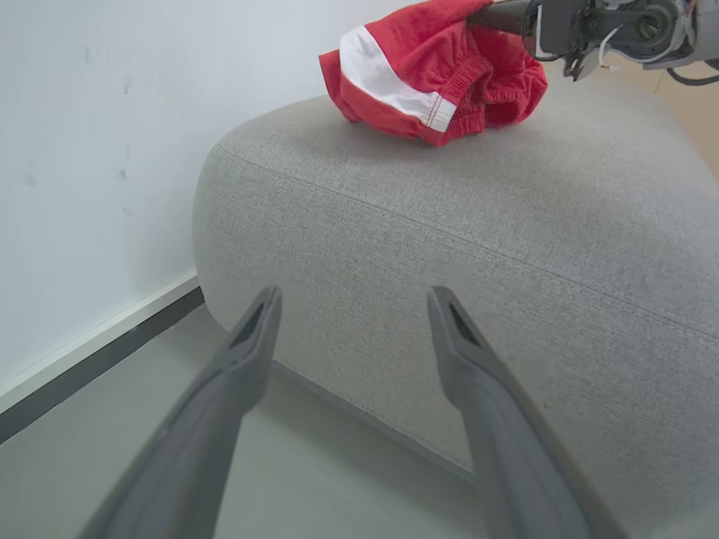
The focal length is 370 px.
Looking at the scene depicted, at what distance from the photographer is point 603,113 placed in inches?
18.46

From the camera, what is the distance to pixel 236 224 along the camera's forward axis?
0.347 meters

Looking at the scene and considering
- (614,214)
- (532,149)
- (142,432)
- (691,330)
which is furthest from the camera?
(142,432)

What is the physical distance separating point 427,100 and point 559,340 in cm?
20.7

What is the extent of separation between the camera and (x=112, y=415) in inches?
17.00

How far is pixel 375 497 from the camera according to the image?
1.344ft

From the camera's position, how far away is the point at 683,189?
1.067 feet

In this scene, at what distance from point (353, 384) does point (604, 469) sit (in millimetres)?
217

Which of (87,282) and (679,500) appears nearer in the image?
(679,500)

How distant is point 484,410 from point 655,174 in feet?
1.241

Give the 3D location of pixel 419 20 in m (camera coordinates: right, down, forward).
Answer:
(0.047, -0.193, 0.285)

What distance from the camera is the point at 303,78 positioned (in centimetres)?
64.4

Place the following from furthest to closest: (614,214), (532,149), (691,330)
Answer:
1. (532,149)
2. (614,214)
3. (691,330)

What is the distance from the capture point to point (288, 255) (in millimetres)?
330

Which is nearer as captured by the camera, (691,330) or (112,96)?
(691,330)

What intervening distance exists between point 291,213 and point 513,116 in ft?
0.782

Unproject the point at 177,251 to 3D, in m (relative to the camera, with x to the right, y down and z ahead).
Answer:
(-0.270, -0.027, 0.534)

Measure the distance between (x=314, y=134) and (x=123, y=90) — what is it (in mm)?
228

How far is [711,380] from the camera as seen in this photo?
0.746ft

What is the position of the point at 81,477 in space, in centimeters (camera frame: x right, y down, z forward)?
(-30.7, 23.0, 37.2)

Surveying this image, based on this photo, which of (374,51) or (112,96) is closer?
(374,51)

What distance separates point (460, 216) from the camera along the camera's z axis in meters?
0.283

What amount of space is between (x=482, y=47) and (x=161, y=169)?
0.395 m
